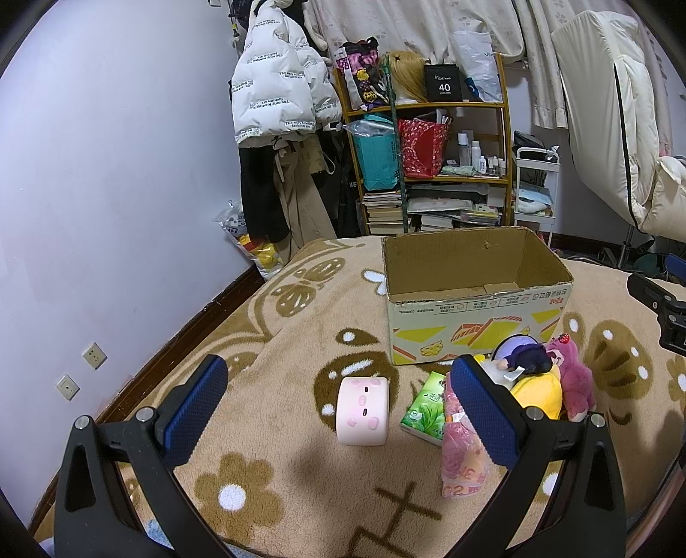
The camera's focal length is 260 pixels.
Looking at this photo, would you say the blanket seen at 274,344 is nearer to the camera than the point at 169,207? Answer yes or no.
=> yes
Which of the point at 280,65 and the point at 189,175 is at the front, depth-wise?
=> the point at 280,65
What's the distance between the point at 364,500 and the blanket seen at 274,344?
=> 10 inches
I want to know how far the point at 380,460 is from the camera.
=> 9 inches
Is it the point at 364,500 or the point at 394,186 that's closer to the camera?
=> the point at 364,500
